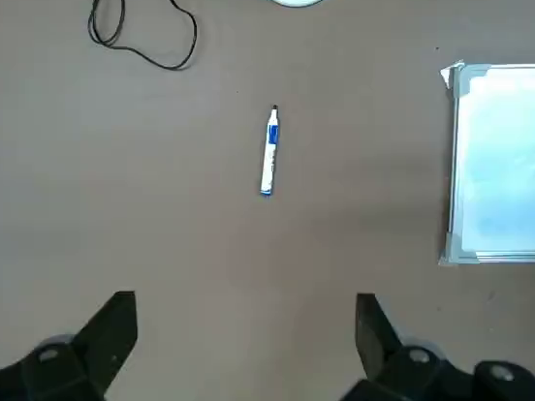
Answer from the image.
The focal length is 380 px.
Input: Give the lateral move that would center the gripper on the marker. Measure in centimetres.
Output: Right by 0.9 cm
Input: Determine the vertical component, in the gripper camera image, of the marker's offset from the gripper's pointing line. Measure in centimetres.
Output: Up by 7.5 cm
Input: How much does the wrist need to advance for the fingertips to be even with the marker? Measure in centimetres.
Output: 42.0 cm
